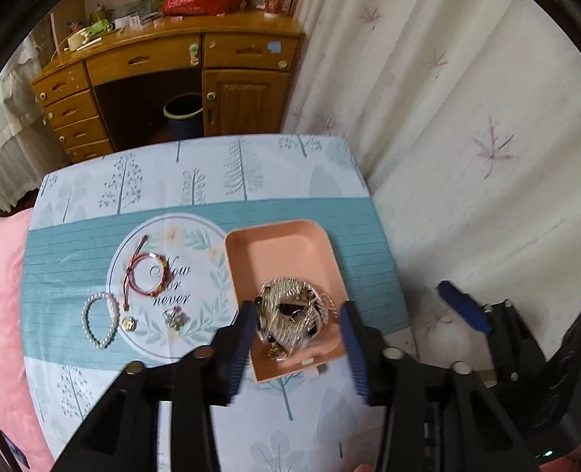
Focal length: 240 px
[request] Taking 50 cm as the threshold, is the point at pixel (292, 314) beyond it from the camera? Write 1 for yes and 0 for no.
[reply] 0
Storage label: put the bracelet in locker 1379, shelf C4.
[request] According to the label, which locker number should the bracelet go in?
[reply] Locker 1379
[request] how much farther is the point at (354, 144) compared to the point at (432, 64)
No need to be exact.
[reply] 24 cm
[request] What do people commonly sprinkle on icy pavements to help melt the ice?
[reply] Salt
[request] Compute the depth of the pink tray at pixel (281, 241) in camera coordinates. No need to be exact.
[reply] 34 cm
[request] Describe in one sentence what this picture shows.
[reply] A robot's dark grippers reach over a table with a patterned cloth, where a tray holds a pile of small items and a few pieces of jewellery lie to the left, with wooden furniture behind.
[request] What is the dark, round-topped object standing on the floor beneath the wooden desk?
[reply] A waste bin
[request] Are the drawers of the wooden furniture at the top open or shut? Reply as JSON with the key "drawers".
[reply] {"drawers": "shut"}
